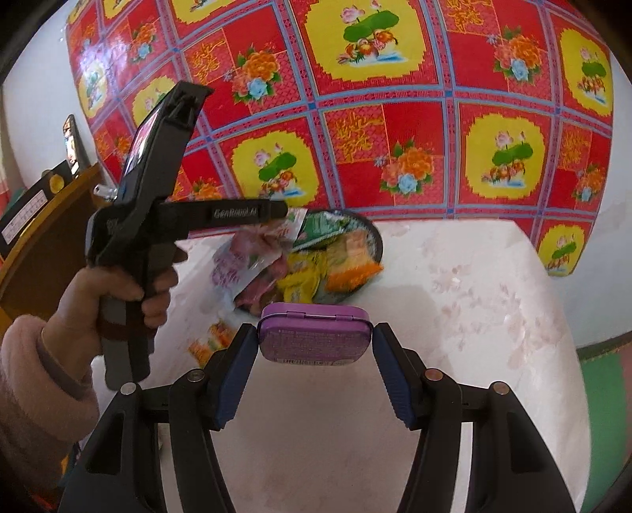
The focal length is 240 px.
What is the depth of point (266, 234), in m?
0.24
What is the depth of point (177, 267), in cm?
33.9
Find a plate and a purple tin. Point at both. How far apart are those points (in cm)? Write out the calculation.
Plate: pixel (377, 240), depth ≈ 24.5 cm
Purple tin: pixel (313, 336), depth ≈ 11.0 cm
Offset across the image ≈ 8.6 cm
Depth offset = 24.5 − 11.0 = 13.5 cm
Total distance = √(offset across the image² + depth offset²) = √(8.6² + 13.5²) = 16.0 cm
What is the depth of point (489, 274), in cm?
18.7
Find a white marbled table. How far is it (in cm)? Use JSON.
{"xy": [454, 299], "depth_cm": 18.3}
